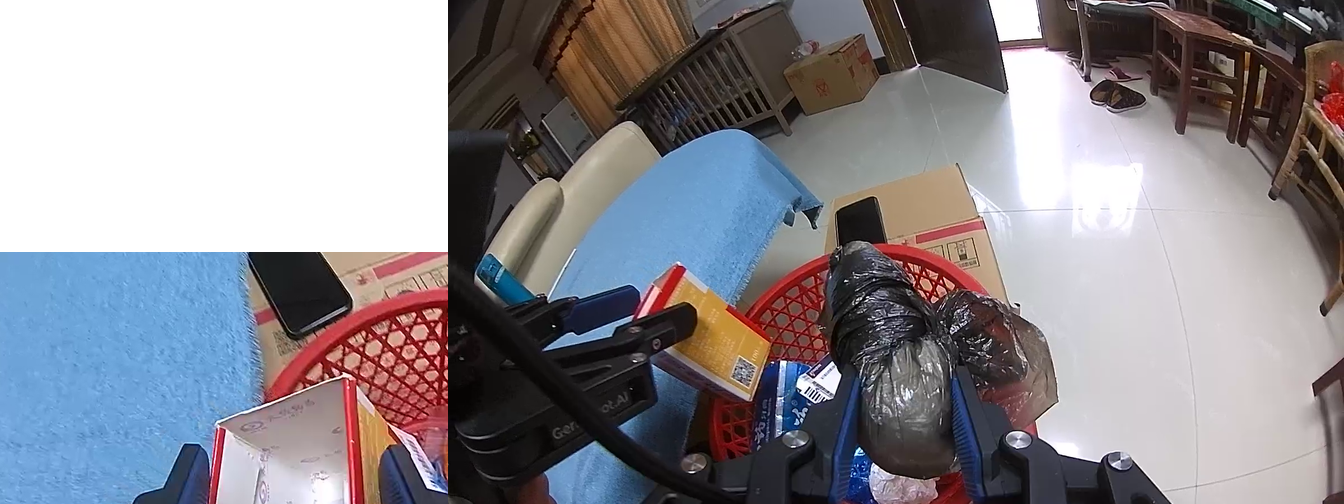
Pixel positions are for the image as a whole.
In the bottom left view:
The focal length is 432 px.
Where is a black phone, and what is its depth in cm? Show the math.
Pixel: (298, 278)
Edge pixels: (265, 296), (327, 262)
Span in the image = √((327 - 265)² + (296 - 262)²) = 71 px
Actual span ≈ 7.4 cm
Distance = focal length · actual span / span in the image = 432 · 7.4 / 71 = 45.0 cm
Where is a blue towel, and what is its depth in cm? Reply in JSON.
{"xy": [32, 369], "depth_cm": 24.9}
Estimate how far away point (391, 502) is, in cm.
10.3
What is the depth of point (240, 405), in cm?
20.8
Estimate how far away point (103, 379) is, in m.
0.229
